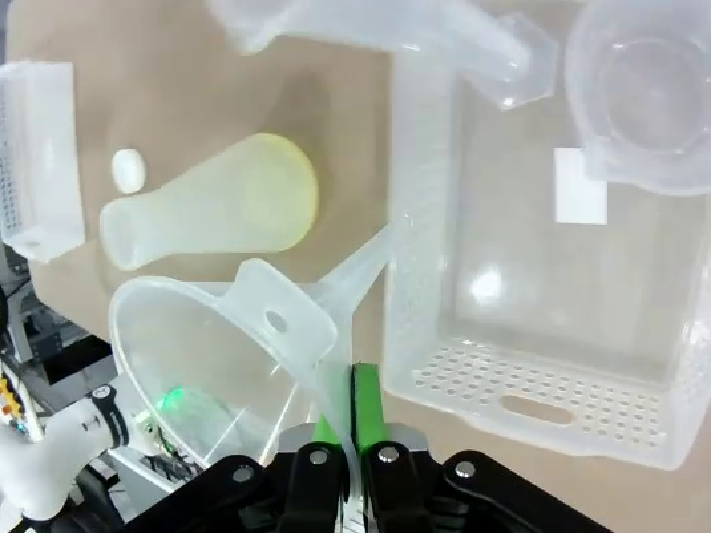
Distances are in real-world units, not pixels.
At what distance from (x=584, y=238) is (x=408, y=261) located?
0.124m

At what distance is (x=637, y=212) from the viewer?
0.919 feet

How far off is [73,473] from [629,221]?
2.898 ft

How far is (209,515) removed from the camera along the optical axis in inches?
3.33

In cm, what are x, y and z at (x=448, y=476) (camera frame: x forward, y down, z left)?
(9.7, 4.6, -2.1)

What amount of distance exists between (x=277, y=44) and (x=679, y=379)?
0.417m

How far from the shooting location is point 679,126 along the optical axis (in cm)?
24.9

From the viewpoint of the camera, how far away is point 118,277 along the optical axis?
61.5cm

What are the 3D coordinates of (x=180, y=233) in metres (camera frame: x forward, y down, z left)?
(0.304, -0.022, 0.116)

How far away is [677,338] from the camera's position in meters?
0.284

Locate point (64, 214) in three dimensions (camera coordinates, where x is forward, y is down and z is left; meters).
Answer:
(0.596, -0.075, 0.414)

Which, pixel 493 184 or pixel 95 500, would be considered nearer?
pixel 493 184

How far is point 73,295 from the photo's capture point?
0.720 meters

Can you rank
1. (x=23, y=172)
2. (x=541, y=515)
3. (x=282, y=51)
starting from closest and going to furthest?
(x=541, y=515) < (x=282, y=51) < (x=23, y=172)

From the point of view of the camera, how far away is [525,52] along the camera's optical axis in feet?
0.926

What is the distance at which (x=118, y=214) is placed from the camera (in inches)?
11.28

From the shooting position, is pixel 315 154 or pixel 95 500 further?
pixel 95 500

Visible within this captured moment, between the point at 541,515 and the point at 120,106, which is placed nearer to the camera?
the point at 541,515

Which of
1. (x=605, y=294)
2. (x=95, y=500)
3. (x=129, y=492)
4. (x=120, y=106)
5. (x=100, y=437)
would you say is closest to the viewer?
(x=605, y=294)

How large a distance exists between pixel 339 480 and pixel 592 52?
11.67 inches

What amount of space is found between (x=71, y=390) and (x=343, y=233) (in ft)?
10.896

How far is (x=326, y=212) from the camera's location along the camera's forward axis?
1.333ft

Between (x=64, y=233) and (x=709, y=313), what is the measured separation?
2.448 ft
